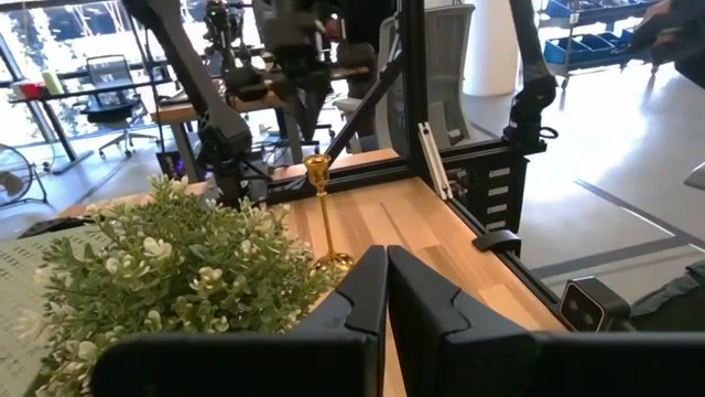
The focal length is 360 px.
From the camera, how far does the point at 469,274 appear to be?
0.47m

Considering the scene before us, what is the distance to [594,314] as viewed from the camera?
0.33 metres

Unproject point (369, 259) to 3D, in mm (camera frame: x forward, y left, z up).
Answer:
(94, -4, -15)

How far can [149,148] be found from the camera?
4350mm

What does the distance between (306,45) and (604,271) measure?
201.3cm

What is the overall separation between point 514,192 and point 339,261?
0.52 m

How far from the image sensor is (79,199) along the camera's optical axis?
3.09 meters

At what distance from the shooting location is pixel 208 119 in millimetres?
624

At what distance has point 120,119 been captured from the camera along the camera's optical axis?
416.3cm

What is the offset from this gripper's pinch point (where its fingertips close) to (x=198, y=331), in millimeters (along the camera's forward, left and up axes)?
(75, 91, -48)

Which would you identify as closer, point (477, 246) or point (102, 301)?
point (102, 301)

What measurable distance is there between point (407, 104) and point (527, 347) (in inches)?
27.67

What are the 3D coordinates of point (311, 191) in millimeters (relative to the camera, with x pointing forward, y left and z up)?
(709, 86, 21)

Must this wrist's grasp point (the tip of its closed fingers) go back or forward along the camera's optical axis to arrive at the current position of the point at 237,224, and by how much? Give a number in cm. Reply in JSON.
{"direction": "forward", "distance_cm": 11.6}

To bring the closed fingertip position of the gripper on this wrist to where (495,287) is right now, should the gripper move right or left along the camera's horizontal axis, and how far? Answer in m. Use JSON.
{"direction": "right", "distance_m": 0.165}

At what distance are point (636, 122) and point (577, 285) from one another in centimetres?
432.5

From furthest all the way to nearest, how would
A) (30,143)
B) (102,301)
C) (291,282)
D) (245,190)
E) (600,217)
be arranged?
1. (30,143)
2. (600,217)
3. (245,190)
4. (291,282)
5. (102,301)

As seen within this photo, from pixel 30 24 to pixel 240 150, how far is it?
13.934ft

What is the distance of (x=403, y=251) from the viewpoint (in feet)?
0.33

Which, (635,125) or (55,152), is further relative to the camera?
(55,152)

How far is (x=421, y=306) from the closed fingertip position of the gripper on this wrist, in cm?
4.1

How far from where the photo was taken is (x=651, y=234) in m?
2.04

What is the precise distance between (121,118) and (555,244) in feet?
15.15

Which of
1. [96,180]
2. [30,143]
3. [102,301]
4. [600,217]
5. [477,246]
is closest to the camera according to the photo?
[102,301]

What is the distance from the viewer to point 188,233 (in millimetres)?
207

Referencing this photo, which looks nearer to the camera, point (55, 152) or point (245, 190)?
point (245, 190)

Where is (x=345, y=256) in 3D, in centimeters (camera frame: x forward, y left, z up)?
(52.7, 1.4, -8.0)
